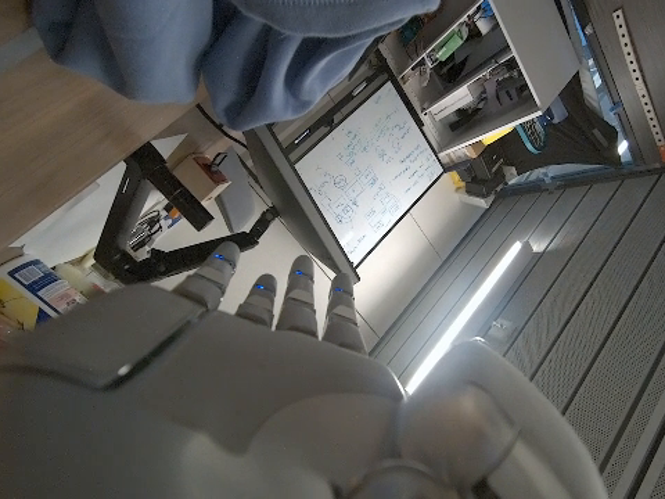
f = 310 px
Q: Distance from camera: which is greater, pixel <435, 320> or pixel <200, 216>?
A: pixel <435, 320>
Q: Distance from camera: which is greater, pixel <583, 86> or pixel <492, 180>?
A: pixel <492, 180>
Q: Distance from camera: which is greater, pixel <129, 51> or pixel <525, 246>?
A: pixel <525, 246>
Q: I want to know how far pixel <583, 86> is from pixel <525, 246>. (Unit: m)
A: 0.90 metres
